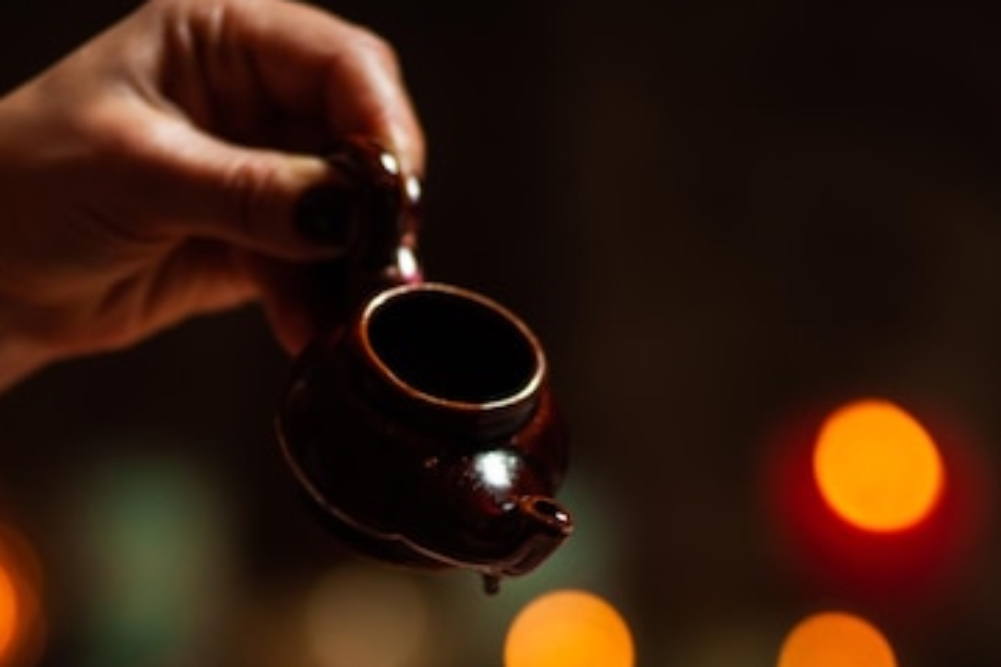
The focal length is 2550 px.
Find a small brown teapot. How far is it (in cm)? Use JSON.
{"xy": [427, 408], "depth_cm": 57.5}
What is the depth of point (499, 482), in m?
0.572
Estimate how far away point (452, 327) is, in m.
0.607
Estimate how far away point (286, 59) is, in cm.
72.2
